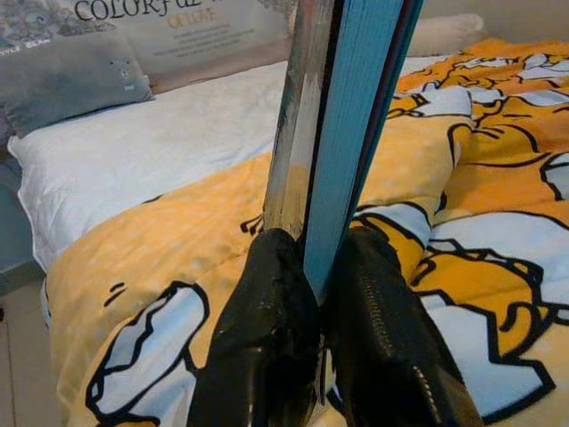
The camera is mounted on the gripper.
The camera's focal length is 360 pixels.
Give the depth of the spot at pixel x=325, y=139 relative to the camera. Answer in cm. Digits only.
6.3
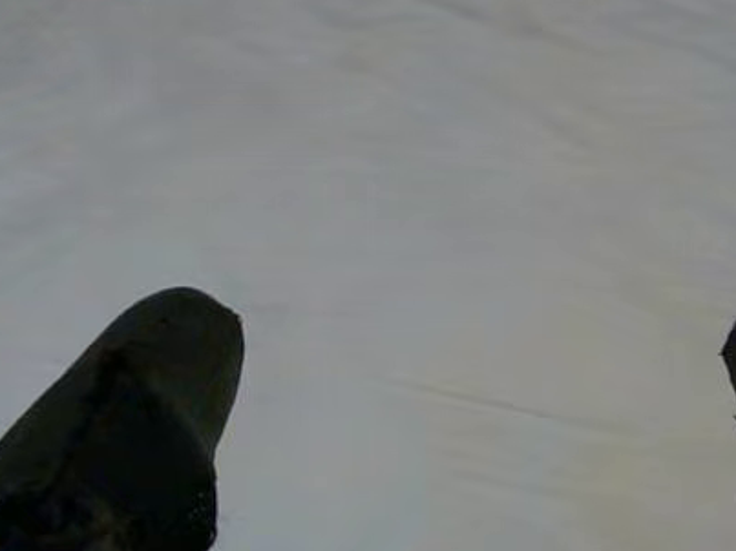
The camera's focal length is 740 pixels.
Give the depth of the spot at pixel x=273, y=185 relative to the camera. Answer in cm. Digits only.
42.0
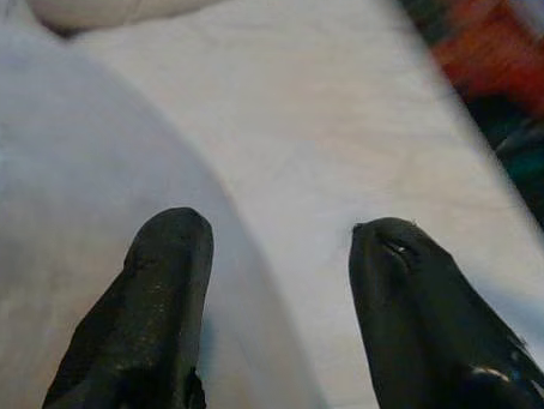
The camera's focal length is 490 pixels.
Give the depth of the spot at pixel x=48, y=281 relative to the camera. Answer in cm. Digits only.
11.8
